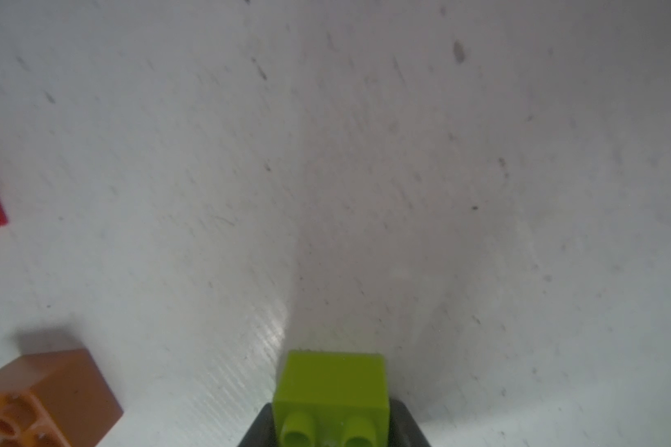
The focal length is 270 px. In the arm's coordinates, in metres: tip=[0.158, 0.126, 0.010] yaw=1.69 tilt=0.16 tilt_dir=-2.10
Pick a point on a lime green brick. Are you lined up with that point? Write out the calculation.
Lime green brick: at (329, 382)
Going straight down, the gripper lands at: (324, 411)
Gap right in the image ~ 0.002 m
Gap up in the image ~ 0.023 m
Image right, in the arm's axes = (cos(yaw), sin(yaw)) = (cos(1.69), sin(1.69)) = (-0.119, 0.993)
Image up, in the arm's axes = (-sin(yaw), cos(yaw)) = (-0.993, -0.119)
Move = gap right * image right + gap up * image up = 0.002 * (-0.119, 0.993) + 0.023 * (-0.993, -0.119) = (-0.023, -0.001) m
New position = tip + move = (0.158, 0.126) + (-0.023, -0.001) = (0.135, 0.125) m
Distance to move = sqrt((-0.023)**2 + (-0.001)**2) = 0.023 m
Lined up (within 0.02 m)? 0.023 >= 0.02, so no
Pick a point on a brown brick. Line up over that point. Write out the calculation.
Brown brick: at (45, 408)
Going straight down, the gripper lands at: (324, 411)
Gap right in the image ~ -0.085 m
Gap up in the image ~ 0.009 m
Image right, in the arm's axes = (cos(yaw), sin(yaw)) = (cos(1.69), sin(1.69)) = (-0.119, 0.993)
Image up, in the arm's axes = (-sin(yaw), cos(yaw)) = (-0.993, -0.119)
Move = gap right * image right + gap up * image up = -0.085 * (-0.119, 0.993) + 0.009 * (-0.993, -0.119) = (0.001, -0.085) m
New position = tip + move = (0.158, 0.126) + (0.001, -0.085) = (0.159, 0.041) m
Distance to move = sqrt(0.001**2 + (-0.085)**2) = 0.085 m
Lined up already (within 0.02 m)? 0.085 >= 0.02, so no
